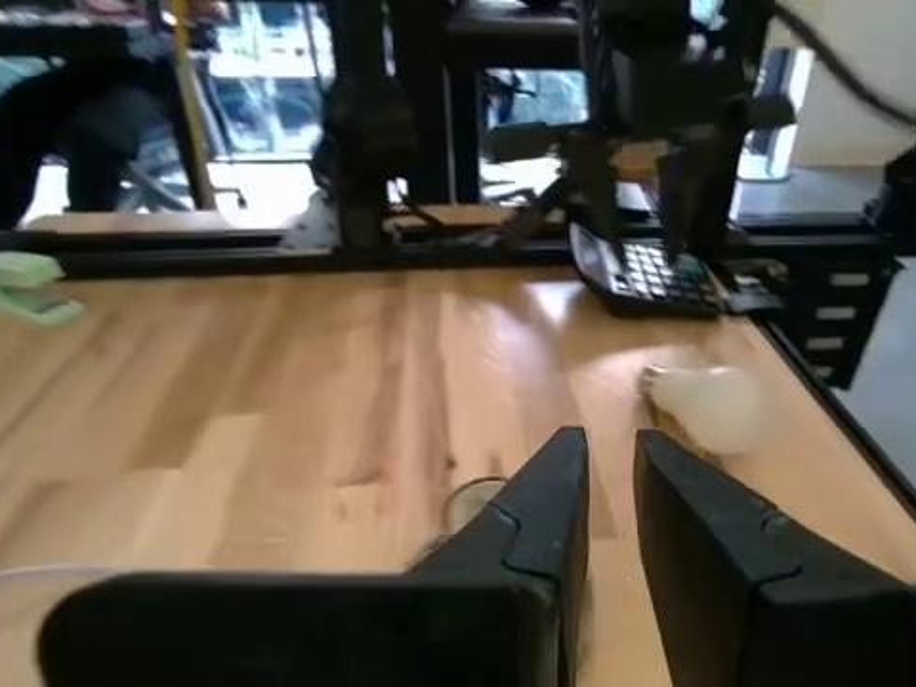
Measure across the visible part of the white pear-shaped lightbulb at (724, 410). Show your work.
True size ≈ 7.6 cm
Endpoints: (661, 410), (766, 410)
Size in pixels = 766 − 661 = 105 px
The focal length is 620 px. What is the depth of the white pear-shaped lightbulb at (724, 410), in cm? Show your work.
Depth = focal length × true size / size in pixels = 620 × 7.6 / 105 = 44.9 cm
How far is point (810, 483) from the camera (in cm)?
38.3
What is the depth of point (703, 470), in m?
0.086
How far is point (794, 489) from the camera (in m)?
0.378
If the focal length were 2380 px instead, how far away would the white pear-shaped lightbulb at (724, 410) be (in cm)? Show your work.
Depth = focal length × true size / size in pixels = 2380 × 7.6 / 105 = 172.3 cm
